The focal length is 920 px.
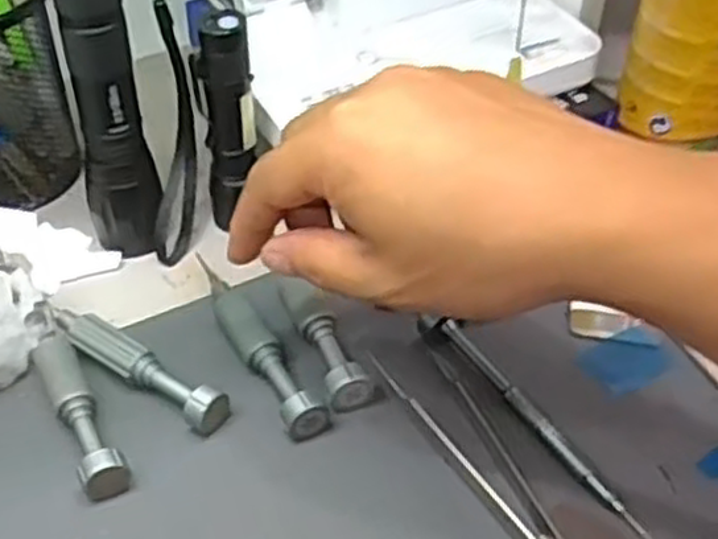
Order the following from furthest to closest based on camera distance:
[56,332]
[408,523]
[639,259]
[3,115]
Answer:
1. [3,115]
2. [56,332]
3. [408,523]
4. [639,259]

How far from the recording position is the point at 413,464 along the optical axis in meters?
0.329

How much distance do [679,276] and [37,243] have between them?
285 millimetres

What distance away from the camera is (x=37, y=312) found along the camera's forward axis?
1.150 feet

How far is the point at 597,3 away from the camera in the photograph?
0.486 m

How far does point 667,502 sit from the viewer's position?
0.321 m

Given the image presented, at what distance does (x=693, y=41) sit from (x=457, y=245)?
0.772ft

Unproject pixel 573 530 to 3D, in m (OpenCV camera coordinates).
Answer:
(0.071, 0.087, 0.308)

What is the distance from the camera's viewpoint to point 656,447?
1.116ft

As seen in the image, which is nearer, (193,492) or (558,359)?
(193,492)

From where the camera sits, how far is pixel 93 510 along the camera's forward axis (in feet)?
1.013

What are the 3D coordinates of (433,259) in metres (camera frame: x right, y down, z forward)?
(0.020, -0.002, 0.255)

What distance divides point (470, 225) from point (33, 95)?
11.16 inches

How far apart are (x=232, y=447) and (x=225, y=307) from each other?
64mm

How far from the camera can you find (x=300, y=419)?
1.077ft

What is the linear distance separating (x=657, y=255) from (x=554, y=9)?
0.281 meters

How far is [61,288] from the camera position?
15.84 inches

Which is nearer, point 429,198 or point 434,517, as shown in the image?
point 429,198

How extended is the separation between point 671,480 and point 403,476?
3.68 inches

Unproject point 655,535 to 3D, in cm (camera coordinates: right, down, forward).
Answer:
(9.8, 8.9, 30.9)

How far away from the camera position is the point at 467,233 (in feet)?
0.813

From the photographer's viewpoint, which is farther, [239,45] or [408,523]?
[239,45]

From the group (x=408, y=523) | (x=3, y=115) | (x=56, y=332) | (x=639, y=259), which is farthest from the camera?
(x=3, y=115)
